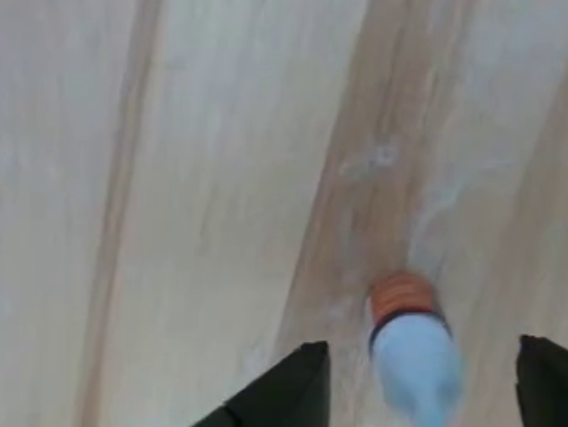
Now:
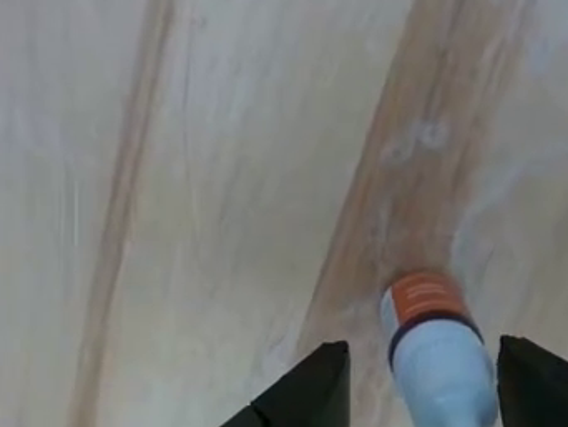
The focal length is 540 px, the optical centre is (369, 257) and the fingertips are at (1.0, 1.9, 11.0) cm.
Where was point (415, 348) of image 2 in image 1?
[388, 341]
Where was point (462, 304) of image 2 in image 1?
[430, 301]
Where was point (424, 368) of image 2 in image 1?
[396, 359]
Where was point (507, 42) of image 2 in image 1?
[443, 72]
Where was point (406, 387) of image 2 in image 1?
[381, 378]
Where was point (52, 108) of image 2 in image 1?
[50, 139]
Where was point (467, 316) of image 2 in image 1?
[436, 311]
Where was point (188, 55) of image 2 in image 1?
[167, 94]
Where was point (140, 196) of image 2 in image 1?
[131, 210]
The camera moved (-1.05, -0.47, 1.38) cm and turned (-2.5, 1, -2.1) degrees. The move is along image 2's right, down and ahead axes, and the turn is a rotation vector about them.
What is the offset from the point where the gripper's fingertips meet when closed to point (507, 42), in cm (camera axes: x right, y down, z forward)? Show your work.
Same point in image 1: (443, 72)
Lens distortion: small
Corrected for the turn = (443, 72) rotated by (2.5, -1, 2.1) degrees = (442, 48)
Disparity in x = 442 - 507 = -65 px
Pixels from centre = 442 - 369 = 73 px
Depth = (focal length × move right - pixels from centre × move ahead) / disparity = (540 × (-1.05) - 73 × 1.38) / (-65) = (-567 - 100.74) / (-65) = -667.74 / (-65) = 10.3 cm
Right of the camera = (x - centre x) × depth / focal length = (507 - 369) × 10.3 / 540 = 2.6 cm
Down from the camera = (y - centre y) × depth / focal length = (42 - 257) × 10.3 / 540 = -4.1 cm
From the fingertips = (right, down, depth) - fingertips = (2.6, -4.1, 10.3) - (1.0, 1.9, 11.0) = (1.6, -6.0, -0.7) cm
Between the fingers? no
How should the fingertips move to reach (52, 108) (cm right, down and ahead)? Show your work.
Same point in image 1: (50, 139)
Lens distortion: small, but the parallax is too slight for a reliable depth
Depth ≈ 10.4 cm
Right of the camera = (x - centre x) × depth / focal length = (52 - 369) × 10.4 / 540 = -6.1 cm
Down from the camera = (y - centre y) × depth / focal length = (108 - 257) × 10.4 / 540 = -2.9 cm
From the fingertips = (right, down, depth) - fingertips = (-6.1, -2.9, 10.4) - (1.0, 1.9, 11.0) = (-7.1, -4.8, -0.6) cm
Between the fingers? no
